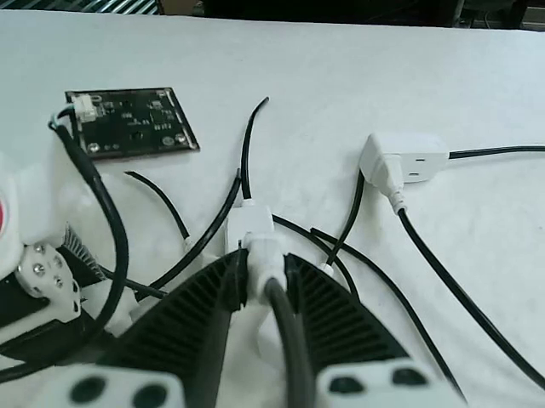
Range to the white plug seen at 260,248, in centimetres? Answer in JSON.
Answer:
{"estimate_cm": 12.6}
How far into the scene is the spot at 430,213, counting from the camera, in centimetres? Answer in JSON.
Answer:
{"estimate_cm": 24.4}
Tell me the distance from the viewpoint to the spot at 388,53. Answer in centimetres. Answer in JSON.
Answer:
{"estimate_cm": 36.5}
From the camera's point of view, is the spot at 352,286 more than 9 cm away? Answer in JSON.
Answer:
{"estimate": true}
